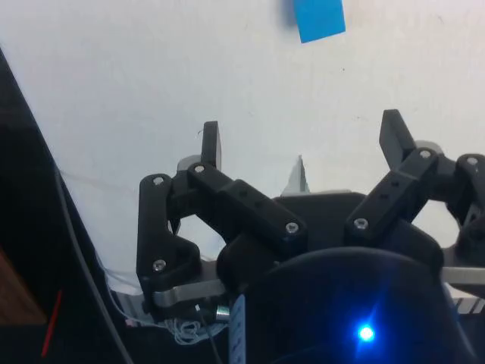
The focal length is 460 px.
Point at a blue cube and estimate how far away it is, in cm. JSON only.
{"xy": [318, 18], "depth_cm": 49.9}
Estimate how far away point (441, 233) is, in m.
0.85
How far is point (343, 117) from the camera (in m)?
0.66
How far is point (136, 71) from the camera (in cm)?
59.8
